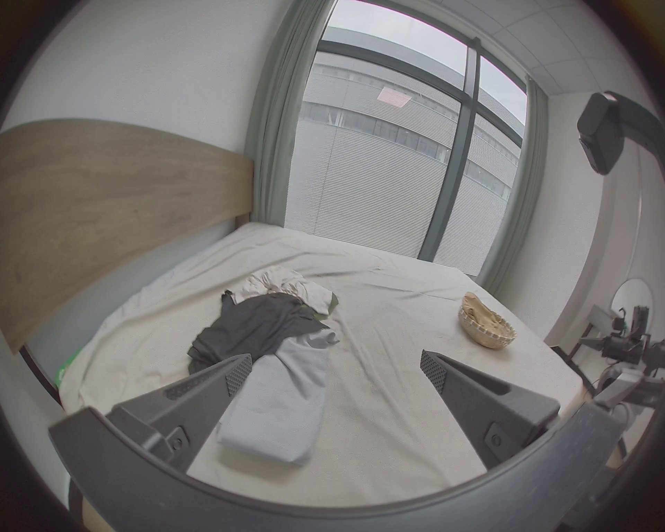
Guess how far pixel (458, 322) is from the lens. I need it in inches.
25.9 inches
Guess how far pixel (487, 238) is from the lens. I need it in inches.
59.5 inches
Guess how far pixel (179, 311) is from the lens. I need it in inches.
15.2 inches
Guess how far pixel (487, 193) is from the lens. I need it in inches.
52.7 inches
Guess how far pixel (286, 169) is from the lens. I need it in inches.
46.7 inches
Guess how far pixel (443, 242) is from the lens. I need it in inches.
59.8 inches
